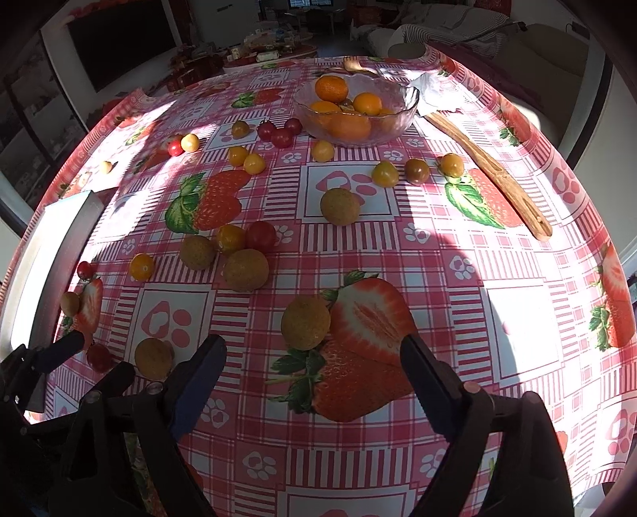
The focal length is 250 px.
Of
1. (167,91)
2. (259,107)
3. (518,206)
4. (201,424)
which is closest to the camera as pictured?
(201,424)

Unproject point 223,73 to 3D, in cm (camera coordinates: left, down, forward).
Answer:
(120.3, -267.9, 233.0)

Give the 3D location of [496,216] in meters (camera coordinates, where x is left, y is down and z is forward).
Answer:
(-0.157, -0.047, 0.161)

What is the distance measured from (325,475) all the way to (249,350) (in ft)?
0.278

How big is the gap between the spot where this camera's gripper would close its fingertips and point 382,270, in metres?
0.061

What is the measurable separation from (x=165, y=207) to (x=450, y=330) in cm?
26.2

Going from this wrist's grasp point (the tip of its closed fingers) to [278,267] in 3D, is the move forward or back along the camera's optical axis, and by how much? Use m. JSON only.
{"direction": "forward", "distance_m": 0.030}

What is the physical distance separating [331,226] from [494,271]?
125mm

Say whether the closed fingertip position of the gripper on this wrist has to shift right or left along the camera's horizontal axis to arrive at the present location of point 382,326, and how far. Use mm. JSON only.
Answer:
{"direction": "right", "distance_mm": 39}

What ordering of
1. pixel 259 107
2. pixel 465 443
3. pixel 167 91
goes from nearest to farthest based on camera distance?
pixel 465 443 < pixel 259 107 < pixel 167 91

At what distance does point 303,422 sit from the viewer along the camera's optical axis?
11.3 centimetres

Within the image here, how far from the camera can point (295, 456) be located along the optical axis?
10.3 cm

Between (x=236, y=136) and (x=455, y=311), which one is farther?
(x=236, y=136)

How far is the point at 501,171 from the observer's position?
6.91 inches

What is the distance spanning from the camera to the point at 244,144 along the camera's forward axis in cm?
24.0

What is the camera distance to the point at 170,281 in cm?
16.4

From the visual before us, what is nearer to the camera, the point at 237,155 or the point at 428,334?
the point at 428,334

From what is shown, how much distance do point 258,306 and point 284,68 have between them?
0.539 m

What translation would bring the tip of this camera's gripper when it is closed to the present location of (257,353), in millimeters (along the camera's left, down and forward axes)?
(33, 11, 5)

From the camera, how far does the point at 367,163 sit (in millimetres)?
202

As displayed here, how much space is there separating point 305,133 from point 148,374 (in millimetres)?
263

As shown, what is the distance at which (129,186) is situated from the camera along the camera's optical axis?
24.3 centimetres

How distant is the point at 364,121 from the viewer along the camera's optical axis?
6.61 inches

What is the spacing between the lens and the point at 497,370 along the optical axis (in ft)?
0.360

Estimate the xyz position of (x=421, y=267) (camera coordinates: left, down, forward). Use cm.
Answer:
(-7.1, -0.3, 14.9)

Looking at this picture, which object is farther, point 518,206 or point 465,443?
point 518,206
